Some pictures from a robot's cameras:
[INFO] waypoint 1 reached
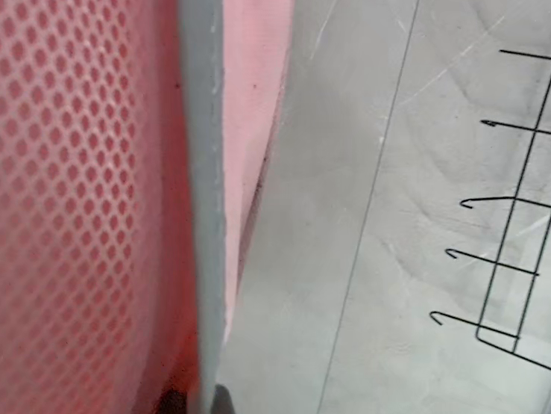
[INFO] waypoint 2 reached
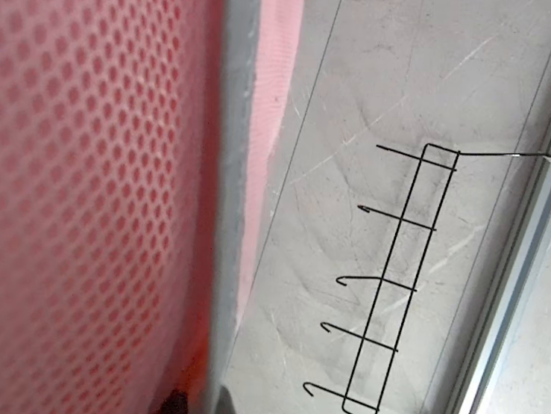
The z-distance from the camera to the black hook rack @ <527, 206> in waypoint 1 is 642 mm.
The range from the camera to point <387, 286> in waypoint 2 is 700 mm.
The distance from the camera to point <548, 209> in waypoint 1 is 638 mm.
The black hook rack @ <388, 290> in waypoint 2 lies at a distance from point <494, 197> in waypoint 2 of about 169 mm.
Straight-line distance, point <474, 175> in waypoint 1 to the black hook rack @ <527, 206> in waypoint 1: 63 mm.
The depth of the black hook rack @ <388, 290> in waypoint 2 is 701 mm.
